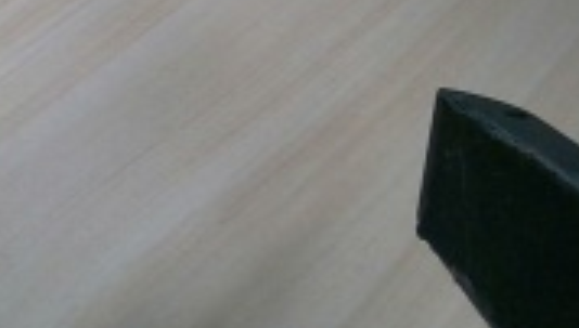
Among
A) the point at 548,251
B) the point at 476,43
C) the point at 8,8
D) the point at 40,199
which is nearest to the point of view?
the point at 548,251

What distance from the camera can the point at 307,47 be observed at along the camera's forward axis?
0.628 feet

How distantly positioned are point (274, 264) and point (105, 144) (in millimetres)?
47

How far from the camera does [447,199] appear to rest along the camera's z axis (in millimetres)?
102

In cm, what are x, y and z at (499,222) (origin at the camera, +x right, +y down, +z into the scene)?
(2.4, 0.7, 9.3)

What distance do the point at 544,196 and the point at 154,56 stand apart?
11.6 cm

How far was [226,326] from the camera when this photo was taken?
0.493 ft

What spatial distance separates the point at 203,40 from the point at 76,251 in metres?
0.066

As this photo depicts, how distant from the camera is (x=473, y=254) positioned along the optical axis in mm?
98

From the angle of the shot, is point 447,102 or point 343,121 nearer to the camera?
point 447,102

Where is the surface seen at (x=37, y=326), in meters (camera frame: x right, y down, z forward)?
(-0.051, 0.033, 0.140)

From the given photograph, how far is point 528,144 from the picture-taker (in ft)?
0.292

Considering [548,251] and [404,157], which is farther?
[404,157]

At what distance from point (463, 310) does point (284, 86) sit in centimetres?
6.6

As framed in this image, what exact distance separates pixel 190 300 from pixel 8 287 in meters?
0.038

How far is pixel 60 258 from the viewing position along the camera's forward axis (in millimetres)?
147

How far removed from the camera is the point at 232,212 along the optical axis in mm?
163

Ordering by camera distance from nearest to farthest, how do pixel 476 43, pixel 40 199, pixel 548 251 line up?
pixel 548 251, pixel 40 199, pixel 476 43

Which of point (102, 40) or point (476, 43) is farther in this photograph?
point (476, 43)

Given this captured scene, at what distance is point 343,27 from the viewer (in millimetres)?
197

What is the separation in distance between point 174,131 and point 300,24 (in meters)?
0.050

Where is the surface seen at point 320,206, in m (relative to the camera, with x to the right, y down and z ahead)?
(0.006, 0.009, 0.170)

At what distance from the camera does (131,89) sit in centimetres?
17.1
